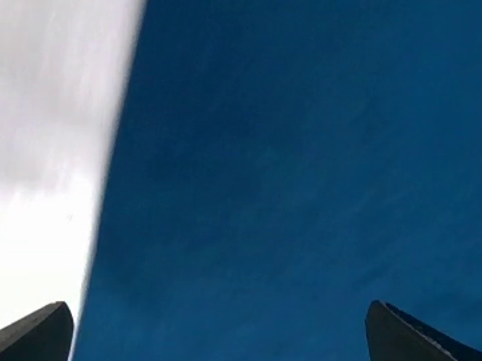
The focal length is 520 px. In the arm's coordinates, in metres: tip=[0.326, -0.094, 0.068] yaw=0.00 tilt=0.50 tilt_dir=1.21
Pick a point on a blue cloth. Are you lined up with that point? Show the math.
Blue cloth: pixel (396, 115)
Going straight down, the gripper lands at: (191, 237)
Offset right in the image ≈ 0.078 m
Offset up in the image ≈ 0.044 m
Image right, in the arm's axes = (cos(yaw), sin(yaw)) = (cos(0.00), sin(0.00)) = (1.000, 0.000)
Image up, in the arm's axes = (-sin(yaw), cos(yaw)) = (0.000, 1.000)
Move = offset right * image right + offset up * image up = 0.078 * (1.000, 0.000) + 0.044 * (0.000, 1.000) = (0.078, 0.044) m
Goal = tip + move = (0.326, -0.094) + (0.078, 0.044) = (0.404, -0.050) m
Distance to move = sqrt(0.078^2 + 0.044^2) = 0.090 m
Lined up (within 0.02 m)? 0.090 >= 0.02, so no
